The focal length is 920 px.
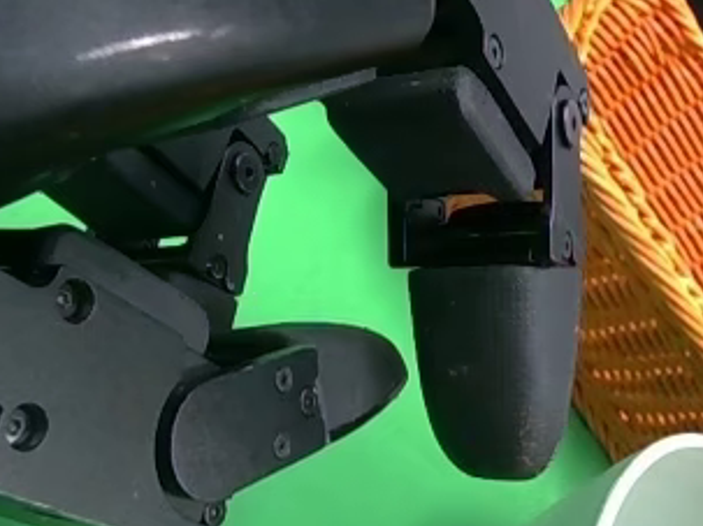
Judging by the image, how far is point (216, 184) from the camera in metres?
0.150

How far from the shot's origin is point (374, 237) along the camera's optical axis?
1.060 ft

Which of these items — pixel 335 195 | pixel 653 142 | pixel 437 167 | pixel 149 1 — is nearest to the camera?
pixel 149 1

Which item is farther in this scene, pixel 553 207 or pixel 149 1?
pixel 553 207

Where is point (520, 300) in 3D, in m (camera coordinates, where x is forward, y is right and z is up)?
(0.137, 0.026, -0.006)

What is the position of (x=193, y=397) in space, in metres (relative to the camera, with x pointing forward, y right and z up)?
(0.118, -0.020, -0.017)

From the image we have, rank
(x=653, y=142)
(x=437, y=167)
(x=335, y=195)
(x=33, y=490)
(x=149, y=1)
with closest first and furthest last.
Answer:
(x=149, y=1), (x=33, y=490), (x=437, y=167), (x=335, y=195), (x=653, y=142)

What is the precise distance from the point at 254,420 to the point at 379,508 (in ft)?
0.517

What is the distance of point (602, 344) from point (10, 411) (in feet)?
0.907

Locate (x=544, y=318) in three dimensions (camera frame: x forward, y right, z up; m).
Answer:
(0.140, 0.030, -0.009)

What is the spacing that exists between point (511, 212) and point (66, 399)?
0.072 metres

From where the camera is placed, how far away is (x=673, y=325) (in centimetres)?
29.8

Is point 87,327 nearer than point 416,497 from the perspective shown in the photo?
Yes

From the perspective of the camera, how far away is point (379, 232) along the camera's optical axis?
0.327 m

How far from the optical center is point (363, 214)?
324 millimetres

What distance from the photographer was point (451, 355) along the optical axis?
0.143m

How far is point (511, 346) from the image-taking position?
0.138m

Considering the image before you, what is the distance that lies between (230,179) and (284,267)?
0.433 feet

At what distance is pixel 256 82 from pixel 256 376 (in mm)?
57

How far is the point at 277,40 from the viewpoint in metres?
0.083

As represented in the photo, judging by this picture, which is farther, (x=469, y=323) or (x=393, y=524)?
(x=393, y=524)

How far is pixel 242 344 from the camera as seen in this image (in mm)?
138
